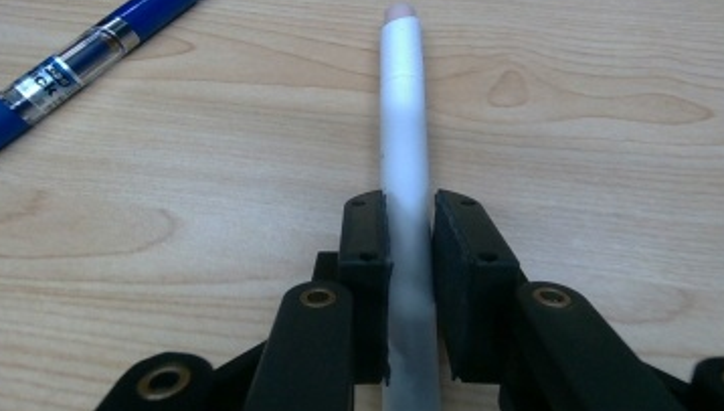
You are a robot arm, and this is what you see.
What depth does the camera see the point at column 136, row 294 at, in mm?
Around 114 mm

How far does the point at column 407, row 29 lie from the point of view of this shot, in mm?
Around 119 mm

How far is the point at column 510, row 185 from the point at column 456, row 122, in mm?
Around 25 mm

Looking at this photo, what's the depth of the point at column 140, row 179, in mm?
Around 129 mm

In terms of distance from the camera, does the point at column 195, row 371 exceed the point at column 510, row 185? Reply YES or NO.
NO

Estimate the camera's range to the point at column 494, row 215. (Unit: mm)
Around 118 mm

